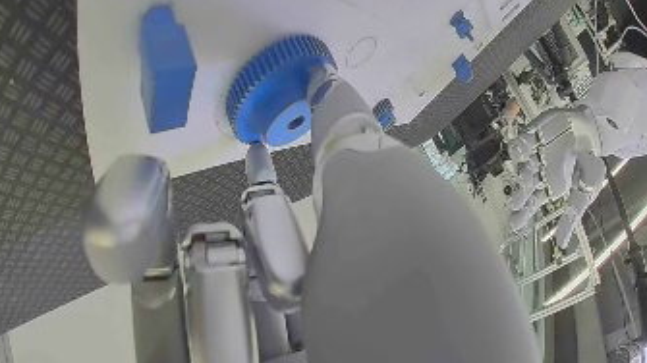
- Tell me the actual length of the blue block seen at x=168, y=68.
- Roughly 0.031 meters at its longest.
